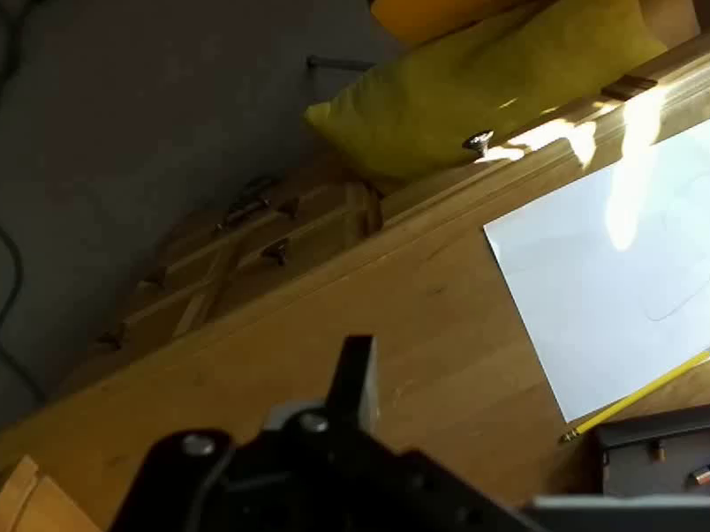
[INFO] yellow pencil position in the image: (638, 393)
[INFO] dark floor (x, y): (144, 115)
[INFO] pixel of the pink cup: not in this picture
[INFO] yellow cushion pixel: (479, 80)
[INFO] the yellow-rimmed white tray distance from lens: no yellow-rimmed white tray visible
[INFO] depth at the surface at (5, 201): 1299 millimeters
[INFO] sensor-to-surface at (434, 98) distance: 747 millimeters
